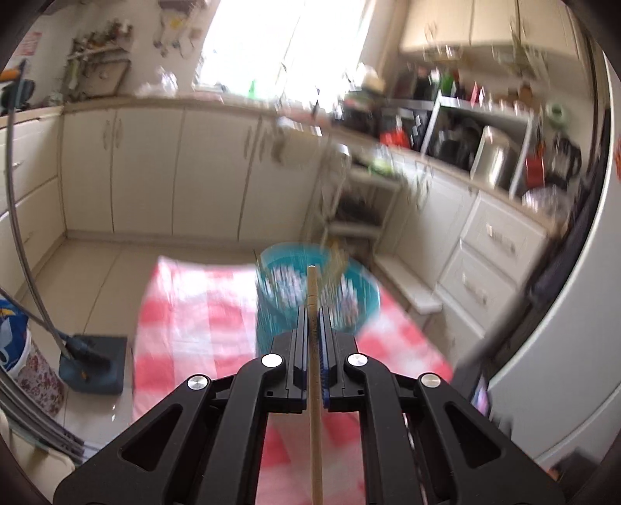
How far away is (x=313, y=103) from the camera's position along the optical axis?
143.8 centimetres

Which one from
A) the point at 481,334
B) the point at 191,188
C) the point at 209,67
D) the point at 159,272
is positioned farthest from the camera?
the point at 209,67

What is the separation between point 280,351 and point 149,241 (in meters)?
1.336

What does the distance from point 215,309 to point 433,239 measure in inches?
37.96

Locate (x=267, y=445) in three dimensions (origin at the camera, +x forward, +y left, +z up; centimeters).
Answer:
(19.9, 4.6, -21.4)

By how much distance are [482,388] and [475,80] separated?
1.802m

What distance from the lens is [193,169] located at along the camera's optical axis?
1003mm

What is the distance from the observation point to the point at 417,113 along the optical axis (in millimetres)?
1203

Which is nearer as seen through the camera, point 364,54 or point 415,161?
point 415,161

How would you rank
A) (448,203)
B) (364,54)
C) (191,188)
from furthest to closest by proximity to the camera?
(364,54)
(191,188)
(448,203)

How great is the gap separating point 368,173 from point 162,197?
1011mm

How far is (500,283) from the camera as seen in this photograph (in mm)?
661

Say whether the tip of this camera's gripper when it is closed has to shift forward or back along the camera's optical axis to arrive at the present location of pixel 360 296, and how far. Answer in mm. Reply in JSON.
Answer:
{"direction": "forward", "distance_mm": 144}

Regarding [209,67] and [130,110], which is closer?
[130,110]

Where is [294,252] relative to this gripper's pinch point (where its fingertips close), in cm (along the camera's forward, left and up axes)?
(16.1, 1.8, 3.5)

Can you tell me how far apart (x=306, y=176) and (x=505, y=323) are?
1.181 meters

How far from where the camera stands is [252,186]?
3.797 ft

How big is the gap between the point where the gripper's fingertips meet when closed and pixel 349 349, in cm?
4.5

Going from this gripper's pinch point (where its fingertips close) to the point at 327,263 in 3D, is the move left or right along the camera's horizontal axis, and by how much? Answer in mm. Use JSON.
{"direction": "right", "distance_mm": 24}

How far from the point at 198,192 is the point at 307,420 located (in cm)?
111.8

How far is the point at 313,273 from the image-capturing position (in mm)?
144

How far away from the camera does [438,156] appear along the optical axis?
110.5 centimetres

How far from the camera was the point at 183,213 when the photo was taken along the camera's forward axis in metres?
1.103

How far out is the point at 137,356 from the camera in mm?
233

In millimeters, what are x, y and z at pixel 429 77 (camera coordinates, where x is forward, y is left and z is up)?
(1099, -784, 1142)

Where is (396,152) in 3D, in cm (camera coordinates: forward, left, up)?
(119.6, -48.8, 56.3)

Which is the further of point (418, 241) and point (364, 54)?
point (364, 54)
